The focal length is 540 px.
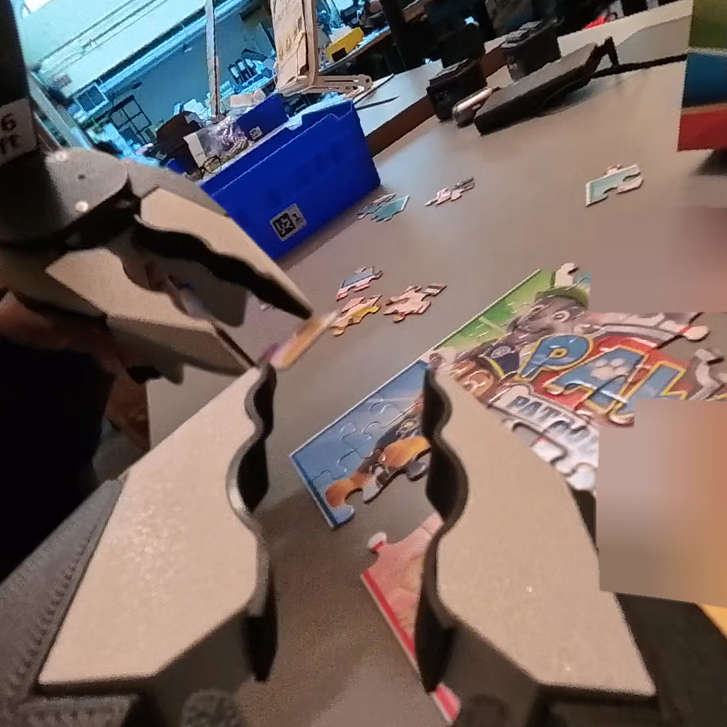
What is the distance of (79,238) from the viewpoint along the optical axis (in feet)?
0.808

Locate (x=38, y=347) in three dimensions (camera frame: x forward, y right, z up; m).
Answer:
(0.311, -0.190, 0.007)

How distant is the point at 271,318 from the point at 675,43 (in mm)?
478

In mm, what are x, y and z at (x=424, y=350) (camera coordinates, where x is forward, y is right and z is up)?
(343, 39, 5)

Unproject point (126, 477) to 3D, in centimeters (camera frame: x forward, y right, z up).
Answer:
(9.1, -4.1, -2.0)

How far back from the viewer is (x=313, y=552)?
247mm

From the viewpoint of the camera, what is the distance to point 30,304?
8.93 inches

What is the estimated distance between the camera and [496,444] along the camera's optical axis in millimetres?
102

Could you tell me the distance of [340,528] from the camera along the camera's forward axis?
25.0 cm

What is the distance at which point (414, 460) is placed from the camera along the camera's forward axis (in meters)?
0.264

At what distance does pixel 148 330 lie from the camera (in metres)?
0.218

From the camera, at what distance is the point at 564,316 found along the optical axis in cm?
29.9

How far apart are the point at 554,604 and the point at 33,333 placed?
308 millimetres

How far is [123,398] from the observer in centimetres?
201.7
